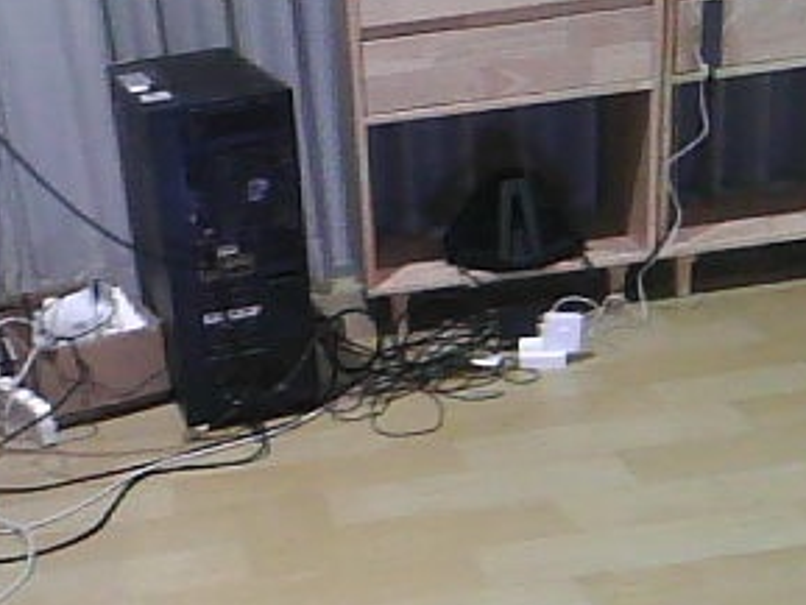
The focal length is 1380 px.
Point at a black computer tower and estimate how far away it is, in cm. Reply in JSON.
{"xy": [207, 132], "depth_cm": 229.8}
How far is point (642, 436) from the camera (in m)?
2.31
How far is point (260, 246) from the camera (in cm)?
240.1
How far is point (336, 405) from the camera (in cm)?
256.6
